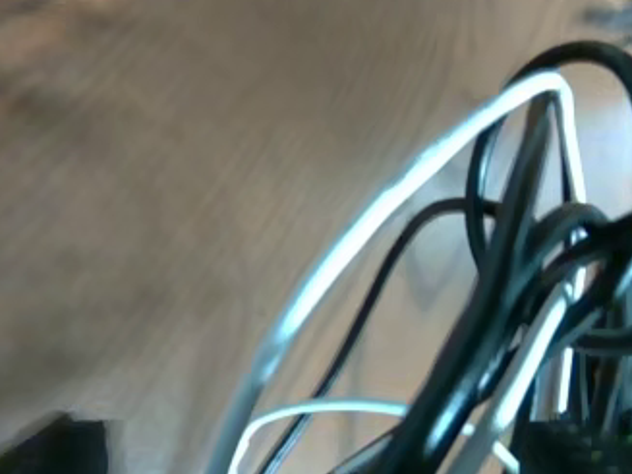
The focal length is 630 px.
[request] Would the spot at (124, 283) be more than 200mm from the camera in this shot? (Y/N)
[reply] Y
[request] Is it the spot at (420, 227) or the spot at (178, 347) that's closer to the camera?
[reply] The spot at (178, 347) sits closer.
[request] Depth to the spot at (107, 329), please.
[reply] About 228mm from the camera.
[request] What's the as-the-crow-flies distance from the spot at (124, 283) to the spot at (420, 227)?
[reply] About 193mm.
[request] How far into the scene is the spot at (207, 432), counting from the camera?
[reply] The spot at (207, 432) sits about 245mm away.
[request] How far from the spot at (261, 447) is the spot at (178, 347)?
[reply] I get 56mm.
